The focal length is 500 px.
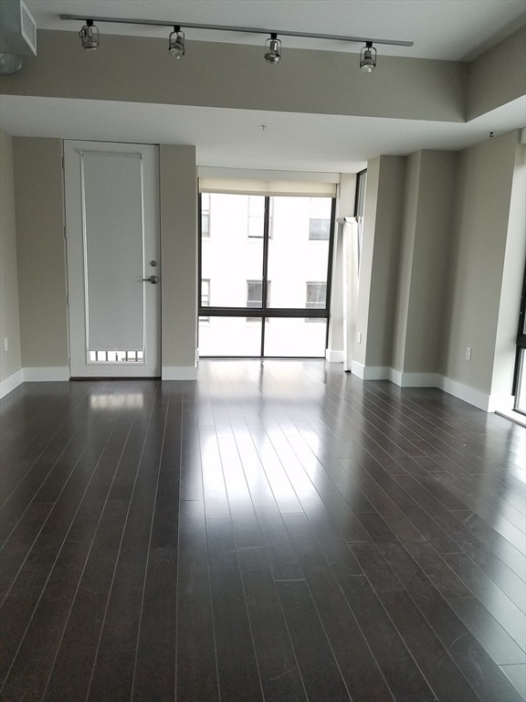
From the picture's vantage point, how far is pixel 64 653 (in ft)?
5.30

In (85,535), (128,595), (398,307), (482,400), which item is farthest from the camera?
(398,307)

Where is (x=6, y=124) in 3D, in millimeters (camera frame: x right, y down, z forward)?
(-2202, -1943, 4324)

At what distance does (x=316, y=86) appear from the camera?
12.4ft

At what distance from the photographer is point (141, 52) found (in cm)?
364

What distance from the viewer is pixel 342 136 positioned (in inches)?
177

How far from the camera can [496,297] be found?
4.38 m

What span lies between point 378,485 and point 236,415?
1.55 m

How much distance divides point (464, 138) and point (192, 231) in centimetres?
268

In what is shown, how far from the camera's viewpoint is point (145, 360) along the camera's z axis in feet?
17.6

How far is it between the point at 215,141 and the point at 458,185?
7.99ft

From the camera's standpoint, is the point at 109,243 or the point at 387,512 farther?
the point at 109,243

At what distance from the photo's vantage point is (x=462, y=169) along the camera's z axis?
16.2 feet

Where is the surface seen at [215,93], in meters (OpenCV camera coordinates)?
(-0.35, -1.89, 3.71)

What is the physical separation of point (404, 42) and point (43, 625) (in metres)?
4.05

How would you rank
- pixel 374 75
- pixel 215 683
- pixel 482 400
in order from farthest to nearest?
1. pixel 482 400
2. pixel 374 75
3. pixel 215 683

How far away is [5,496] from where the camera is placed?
8.70 ft

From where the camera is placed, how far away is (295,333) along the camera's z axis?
22.9 ft

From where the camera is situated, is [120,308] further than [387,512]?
Yes

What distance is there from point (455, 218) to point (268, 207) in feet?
8.15

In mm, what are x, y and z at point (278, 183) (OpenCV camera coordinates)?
(205, -2152, 6461)

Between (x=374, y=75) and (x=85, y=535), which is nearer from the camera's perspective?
(x=85, y=535)

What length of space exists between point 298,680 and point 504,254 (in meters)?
3.82
